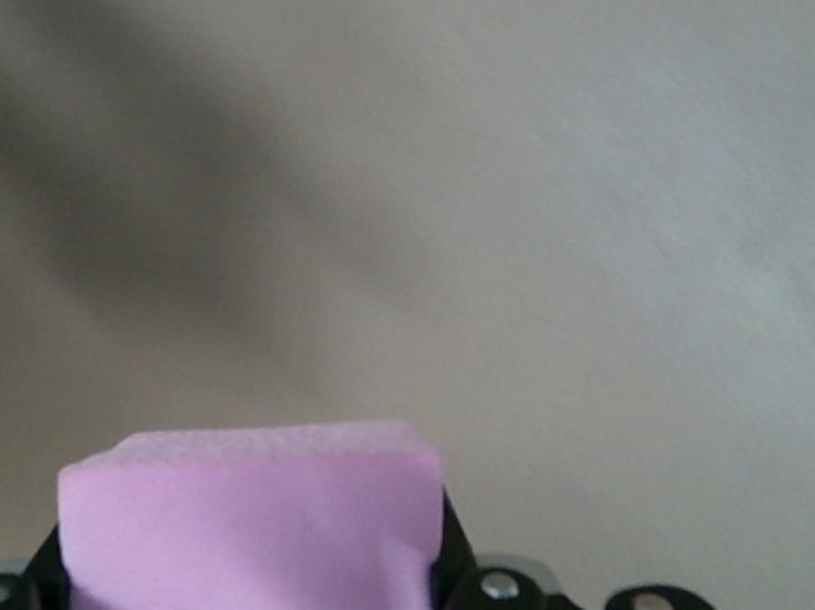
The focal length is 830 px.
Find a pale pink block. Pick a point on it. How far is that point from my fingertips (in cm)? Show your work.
Where the fingertips would meet: at (265, 506), depth ≈ 16.4 cm
Pale pink block: at (245, 566), depth ≈ 11.9 cm
Forward = object depth − fingertip depth = 11.9 − 16.4 = -4.5 cm
Right of the fingertips ≈ 0.0 cm
Down from the fingertips ≈ -0.8 cm
Distance = √(forward² + right² + down²) = √((-4.5)² + 0.0² + (-0.8)²) = 4.6 cm
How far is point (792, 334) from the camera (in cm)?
28.1
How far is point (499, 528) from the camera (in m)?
0.309
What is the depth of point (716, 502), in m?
0.294
